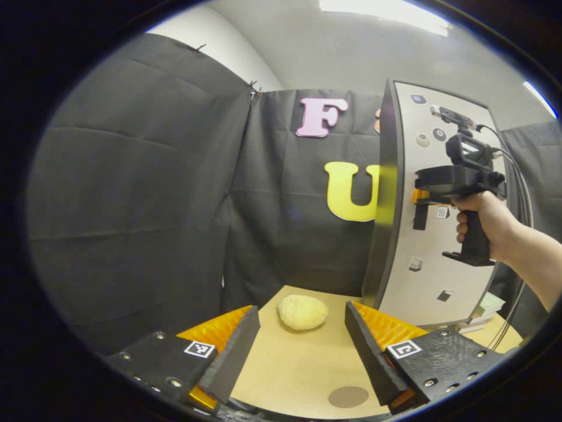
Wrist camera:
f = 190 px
### Tell me the distance between the camera and the cabinet seen at (410,231). (in millimetres) A rough figure will do. Just the number.
356

### What distance separates the spot at (200,197) from the camera, in millimetres? A rough figure will do. Just the number.
868

### Which has the lower depth value, the spot at (289,235) or the spot at (280,78)?
spot at (289,235)

### what depth is the spot at (388,341) at
(in millimetres) A rough figure will do. Just the number.
70

